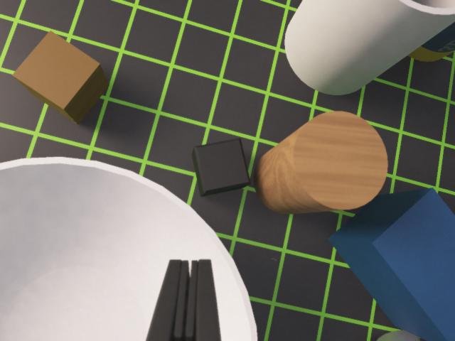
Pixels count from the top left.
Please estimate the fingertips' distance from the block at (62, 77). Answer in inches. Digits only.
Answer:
5.4
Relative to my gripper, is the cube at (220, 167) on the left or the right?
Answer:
right
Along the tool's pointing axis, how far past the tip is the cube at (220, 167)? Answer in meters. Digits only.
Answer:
0.091
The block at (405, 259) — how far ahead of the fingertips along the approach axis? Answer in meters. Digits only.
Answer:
0.046
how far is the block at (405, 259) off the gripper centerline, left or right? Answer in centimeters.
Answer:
right: 10.7
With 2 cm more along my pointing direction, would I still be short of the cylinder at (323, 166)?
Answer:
Yes
